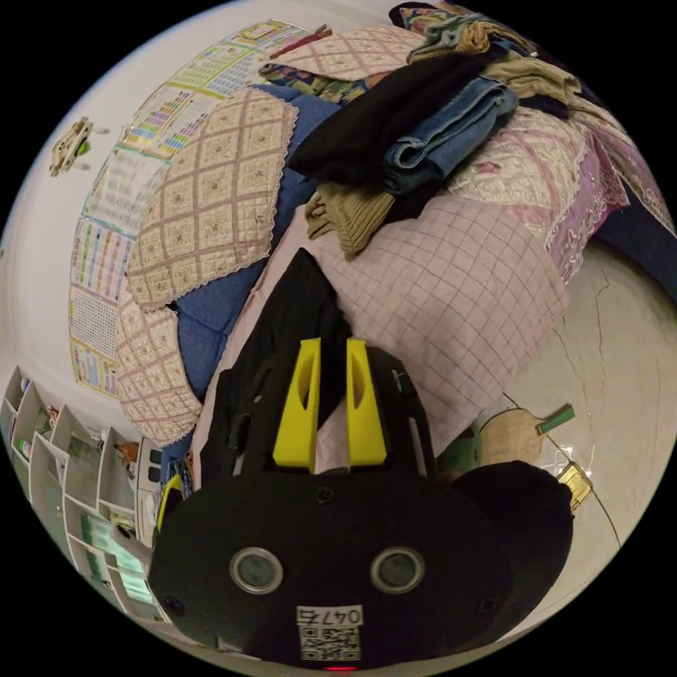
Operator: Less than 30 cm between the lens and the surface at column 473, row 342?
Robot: yes
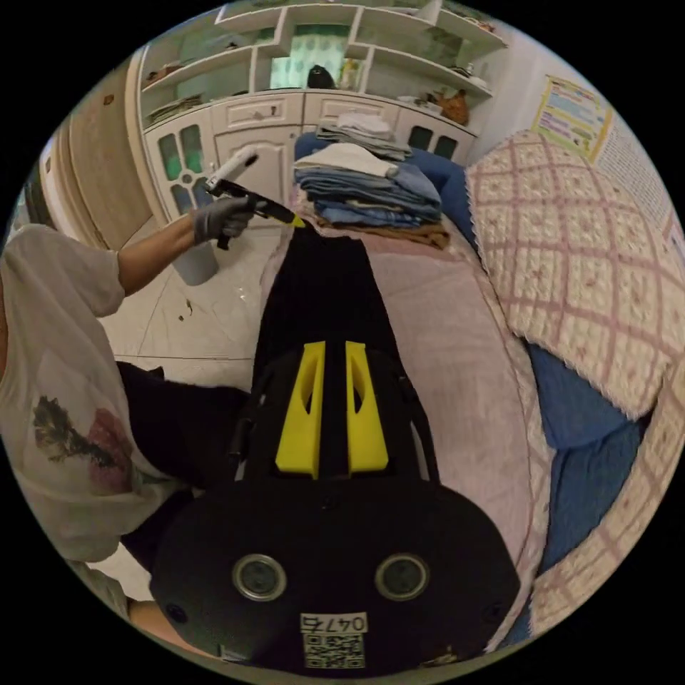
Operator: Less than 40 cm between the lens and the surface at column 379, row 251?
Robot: no
